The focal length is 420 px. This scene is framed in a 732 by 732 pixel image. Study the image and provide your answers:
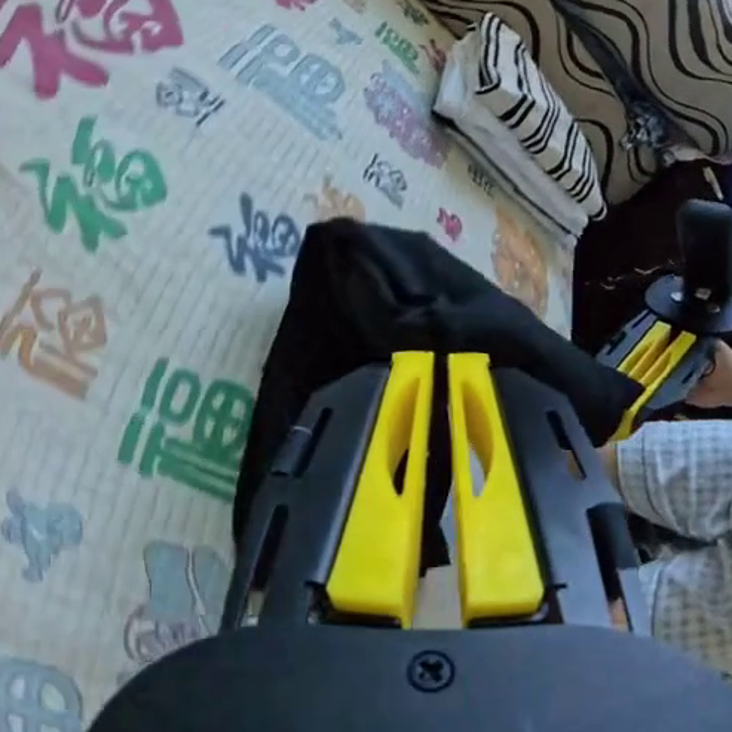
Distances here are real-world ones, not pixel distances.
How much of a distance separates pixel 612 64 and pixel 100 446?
1.228 metres

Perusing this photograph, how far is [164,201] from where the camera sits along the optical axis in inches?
13.35

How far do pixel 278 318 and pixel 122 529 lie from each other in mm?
226

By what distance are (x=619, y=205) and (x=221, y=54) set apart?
112.0 centimetres

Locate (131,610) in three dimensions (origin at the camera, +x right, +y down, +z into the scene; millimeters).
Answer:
(-188, 186, 268)

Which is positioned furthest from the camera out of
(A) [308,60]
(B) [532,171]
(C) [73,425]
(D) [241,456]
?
(B) [532,171]

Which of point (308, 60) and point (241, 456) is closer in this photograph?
point (241, 456)

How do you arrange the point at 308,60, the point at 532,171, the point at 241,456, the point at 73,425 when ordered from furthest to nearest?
the point at 532,171, the point at 308,60, the point at 241,456, the point at 73,425

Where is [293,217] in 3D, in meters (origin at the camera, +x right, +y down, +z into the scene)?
(-0.080, -0.154, 0.422)

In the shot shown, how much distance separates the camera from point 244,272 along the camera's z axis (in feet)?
1.235

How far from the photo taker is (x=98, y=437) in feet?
0.936

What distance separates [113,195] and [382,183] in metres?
0.331

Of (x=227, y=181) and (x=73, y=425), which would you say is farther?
(x=227, y=181)

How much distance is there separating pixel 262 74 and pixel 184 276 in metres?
0.286

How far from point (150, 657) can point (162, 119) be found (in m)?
0.469

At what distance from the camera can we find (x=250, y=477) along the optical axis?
33.4 cm

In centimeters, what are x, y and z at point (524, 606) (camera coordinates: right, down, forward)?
(2.5, 4.1, 6.0)

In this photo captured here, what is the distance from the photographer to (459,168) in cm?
64.4

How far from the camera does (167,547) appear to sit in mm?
298

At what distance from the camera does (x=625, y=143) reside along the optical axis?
871 millimetres

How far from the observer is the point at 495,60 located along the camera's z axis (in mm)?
547

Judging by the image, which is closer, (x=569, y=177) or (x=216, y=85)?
(x=216, y=85)

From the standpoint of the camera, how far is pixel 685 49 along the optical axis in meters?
0.613
